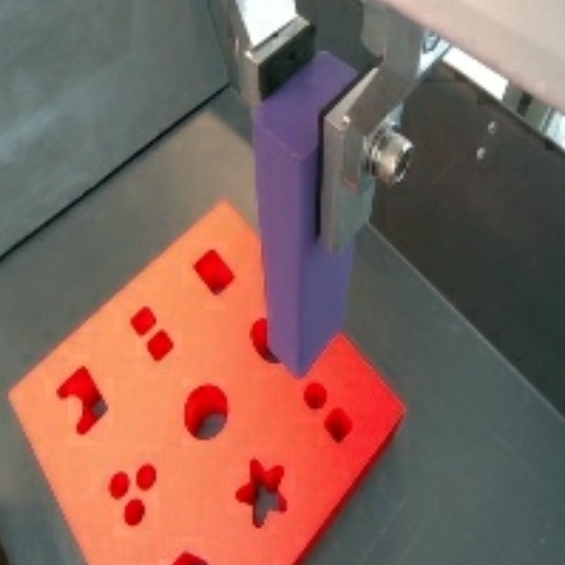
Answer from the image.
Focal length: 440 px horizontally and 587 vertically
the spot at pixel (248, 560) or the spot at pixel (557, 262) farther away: The spot at pixel (557, 262)
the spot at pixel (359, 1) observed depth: 42 cm
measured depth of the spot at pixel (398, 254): 47 cm
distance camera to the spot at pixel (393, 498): 37 cm
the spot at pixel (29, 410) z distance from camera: 35 cm
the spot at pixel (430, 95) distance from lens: 39 cm
